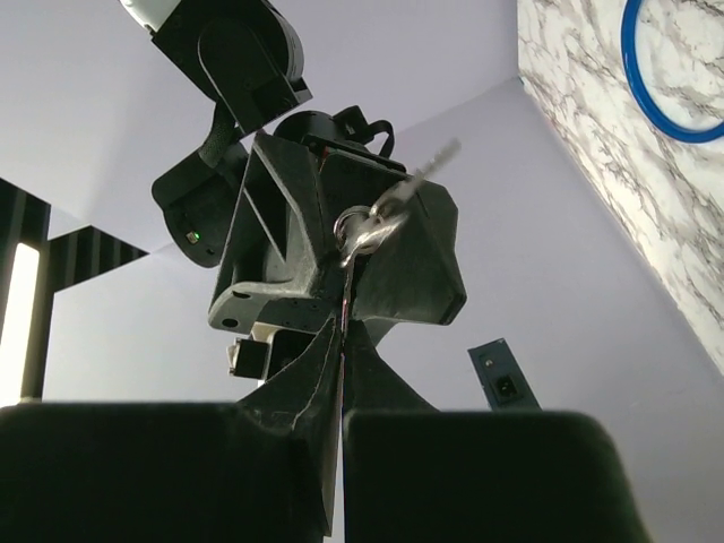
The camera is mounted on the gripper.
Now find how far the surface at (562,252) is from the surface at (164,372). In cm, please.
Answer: The straight-line distance between the surface at (164,372) and the surface at (562,252) is 81.4 centimetres.
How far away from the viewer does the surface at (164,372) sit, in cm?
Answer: The distance from the camera to the surface at (164,372) is 91.7 centimetres.
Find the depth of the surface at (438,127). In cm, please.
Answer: From the lens, the surface at (438,127) is about 95.0 centimetres away.
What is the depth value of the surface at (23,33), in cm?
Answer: The image puts the surface at (23,33) at a depth of 59.9 centimetres.
